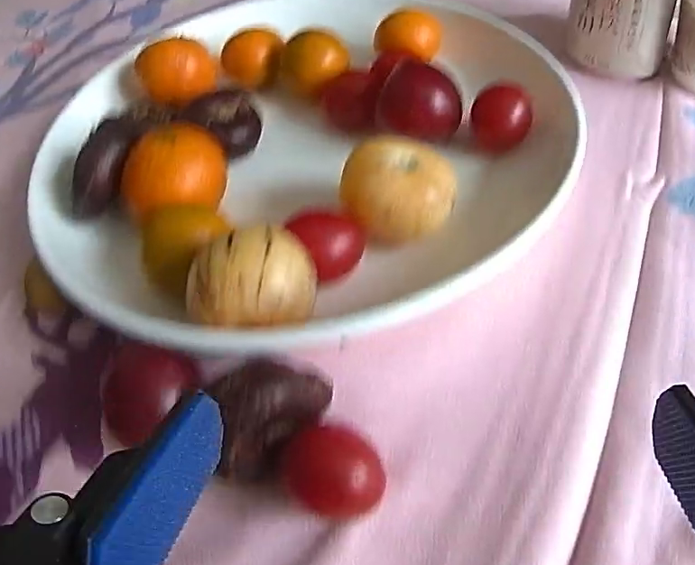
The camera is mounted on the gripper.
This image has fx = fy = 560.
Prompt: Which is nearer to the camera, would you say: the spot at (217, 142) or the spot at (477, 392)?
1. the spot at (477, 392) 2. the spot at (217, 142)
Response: 1

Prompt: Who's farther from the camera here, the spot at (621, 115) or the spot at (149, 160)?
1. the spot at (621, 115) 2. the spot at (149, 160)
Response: 1

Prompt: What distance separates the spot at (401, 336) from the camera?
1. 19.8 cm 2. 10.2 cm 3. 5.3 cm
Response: 1

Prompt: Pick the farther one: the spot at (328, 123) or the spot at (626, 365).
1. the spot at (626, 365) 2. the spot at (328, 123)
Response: 2

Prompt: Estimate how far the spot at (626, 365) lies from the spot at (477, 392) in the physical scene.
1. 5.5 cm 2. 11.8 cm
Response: 1

